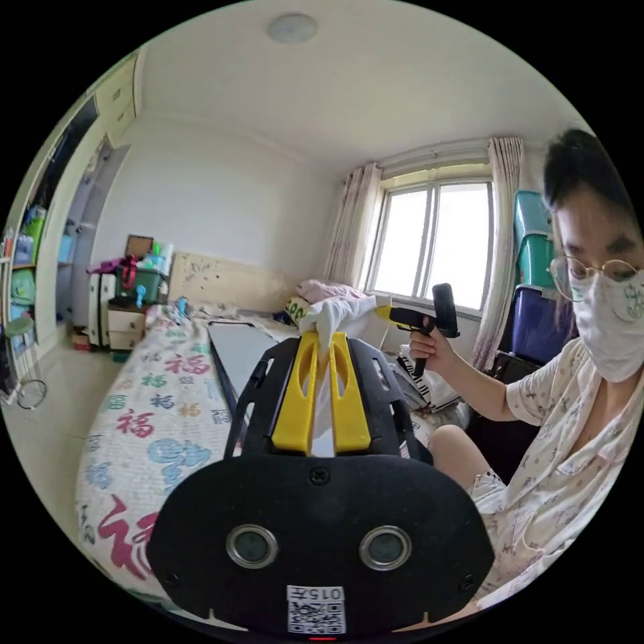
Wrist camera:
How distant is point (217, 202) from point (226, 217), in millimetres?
283 mm
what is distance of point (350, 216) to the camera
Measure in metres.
2.740 m
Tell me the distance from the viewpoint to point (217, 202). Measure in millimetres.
2111 mm
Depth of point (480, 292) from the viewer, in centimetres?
167.8 cm
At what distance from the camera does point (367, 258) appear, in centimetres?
274.4 cm
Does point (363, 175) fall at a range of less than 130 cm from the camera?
no
